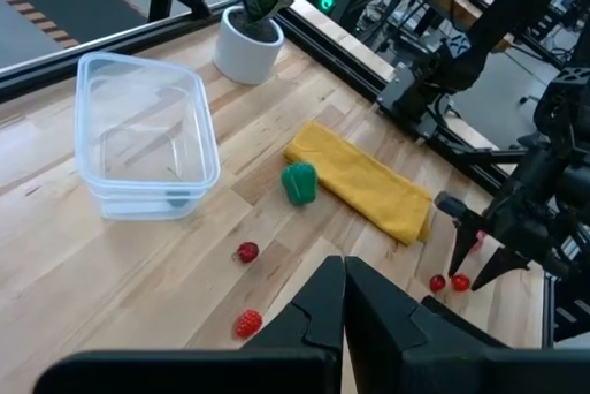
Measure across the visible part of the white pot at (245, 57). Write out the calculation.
True size ~ 9.0 cm
Edge pixels: (218, 35), (275, 59)
Size in the image = sqrt((275 - 218)**2 + (59 - 35)**2) = 62 px
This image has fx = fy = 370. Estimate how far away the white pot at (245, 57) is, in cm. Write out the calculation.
Distance from the camera = focal length * true size / size in the image = 370 * 9.0 / 62 = 53.7 cm
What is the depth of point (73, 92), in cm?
44.1
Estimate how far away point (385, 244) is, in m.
0.52
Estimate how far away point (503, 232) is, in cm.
45.3
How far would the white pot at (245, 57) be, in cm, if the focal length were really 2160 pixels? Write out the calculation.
Distance from the camera = focal length * true size / size in the image = 2160 * 9.0 / 62 = 313.5 cm
